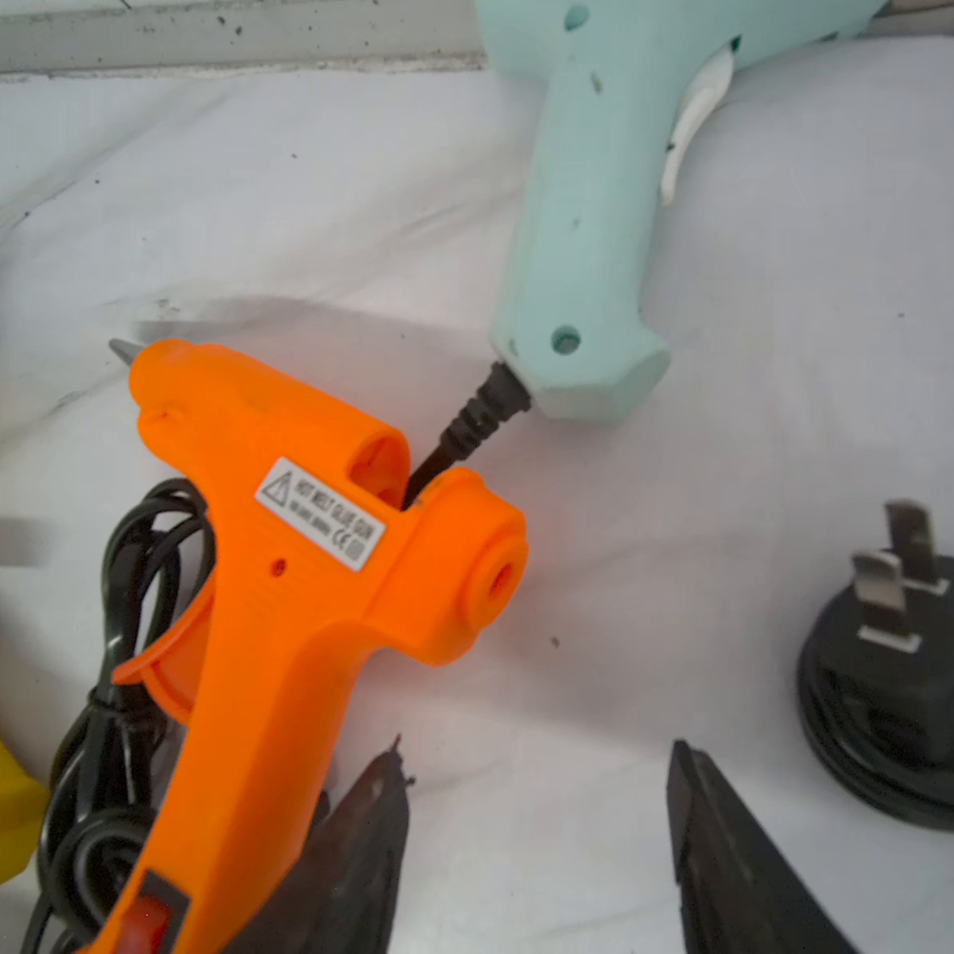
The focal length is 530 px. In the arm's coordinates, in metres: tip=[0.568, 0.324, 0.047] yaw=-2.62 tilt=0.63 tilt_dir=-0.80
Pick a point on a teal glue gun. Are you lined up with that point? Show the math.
Teal glue gun: at (637, 64)
Spot straight below the gripper: (563, 740)
Error right in the image ≈ 0.019 m
Error up in the image ≈ 0.127 m
Image right, in the arm's axes = (cos(yaw), sin(yaw)) = (cos(-2.62), sin(-2.62)) = (-0.867, -0.498)
Image up, in the arm's axes = (-sin(yaw), cos(yaw)) = (0.498, -0.867)
Move = error right × image right + error up × image up = 0.019 × (-0.867, -0.498) + 0.127 × (0.498, -0.867) = (0.047, -0.120) m
Target = tip + move = (0.568, 0.324) + (0.047, -0.120) = (0.615, 0.204) m
Distance to move = √(0.047² + (-0.120)²) = 0.129 m
Lined up (within 0.02 m)? 0.129 ≥ 0.02, so no
